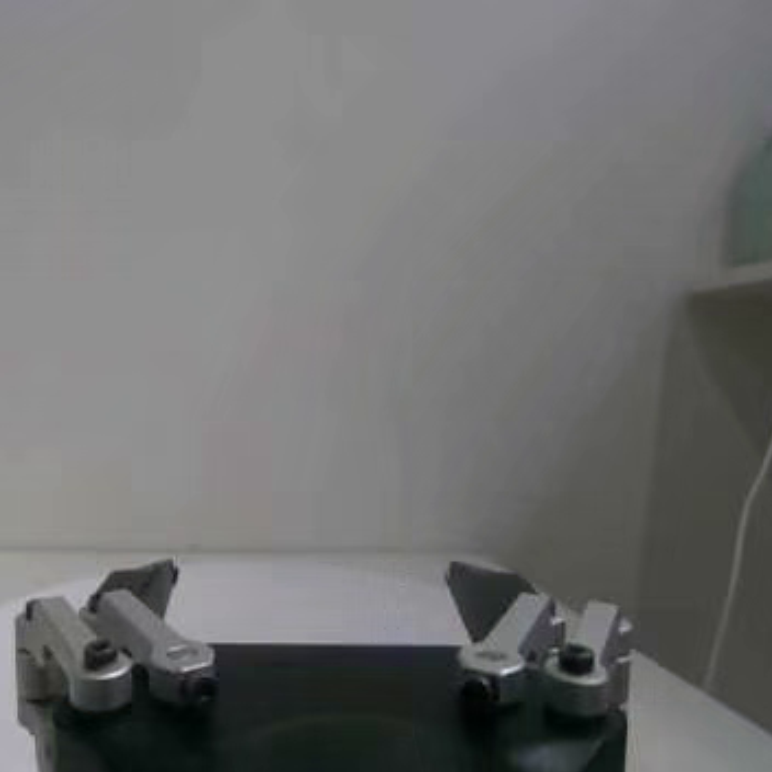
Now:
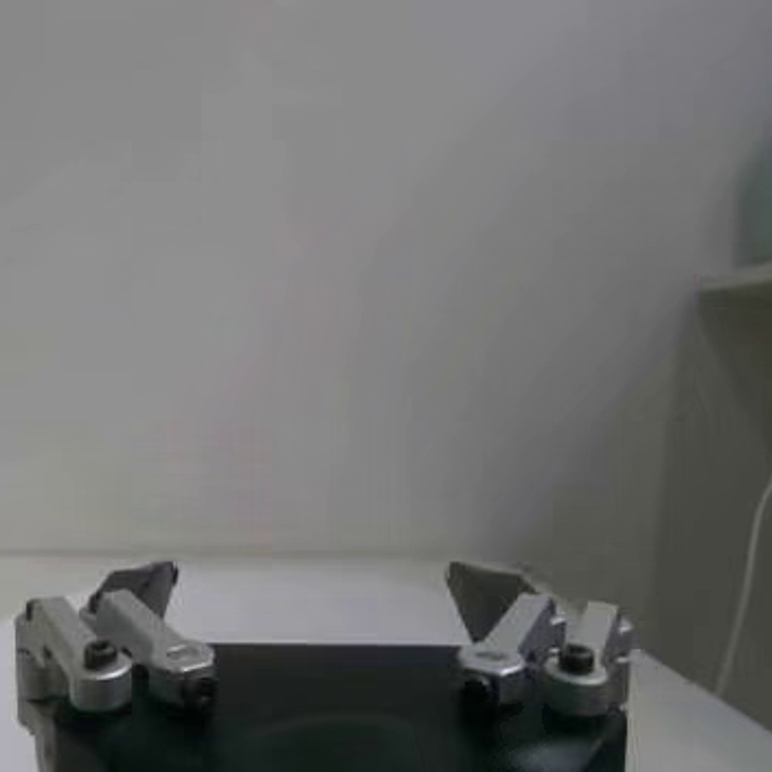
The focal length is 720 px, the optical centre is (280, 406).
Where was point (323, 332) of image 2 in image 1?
[314, 329]
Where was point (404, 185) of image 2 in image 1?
[396, 183]
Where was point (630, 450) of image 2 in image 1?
[619, 449]
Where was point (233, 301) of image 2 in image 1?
[224, 297]
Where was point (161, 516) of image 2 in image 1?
[150, 512]
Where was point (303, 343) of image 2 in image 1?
[294, 339]
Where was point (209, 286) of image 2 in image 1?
[200, 282]
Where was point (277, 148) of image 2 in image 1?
[269, 144]
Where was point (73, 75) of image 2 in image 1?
[65, 69]
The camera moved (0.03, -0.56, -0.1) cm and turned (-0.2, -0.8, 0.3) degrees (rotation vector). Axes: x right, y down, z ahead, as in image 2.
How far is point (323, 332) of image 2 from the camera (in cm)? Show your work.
In image 1: (314, 329)
Lens distortion: small
Without the rotation = (314, 329) rotated by (0.2, 0.8, -0.3) degrees = (324, 326)
Shift in y = 326 - 332 = -6 px, too small to triangulate
Depth ≈ 69.3 cm
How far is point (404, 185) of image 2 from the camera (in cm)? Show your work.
In image 1: (396, 183)
Lens distortion: small
Without the rotation = (396, 183) rotated by (0.2, 0.8, -0.3) degrees = (405, 179)
Shift in y = 179 - 185 = -6 px, too small to triangulate
Depth ≈ 69.2 cm
